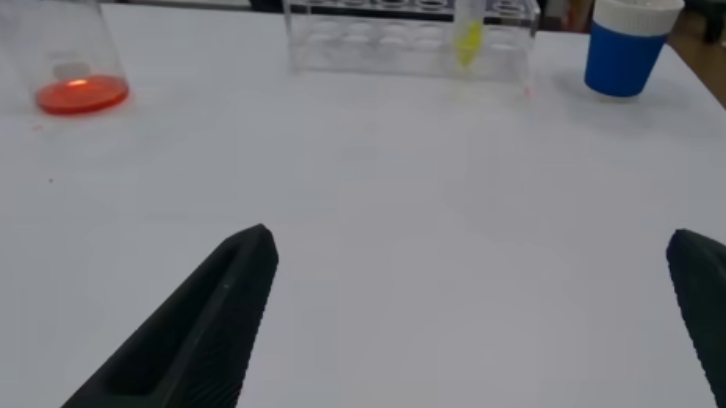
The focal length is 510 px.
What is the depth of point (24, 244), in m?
0.308
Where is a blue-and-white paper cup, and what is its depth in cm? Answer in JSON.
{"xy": [637, 10], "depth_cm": 43.1}
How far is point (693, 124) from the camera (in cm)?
47.2
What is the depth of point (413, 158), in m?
0.404
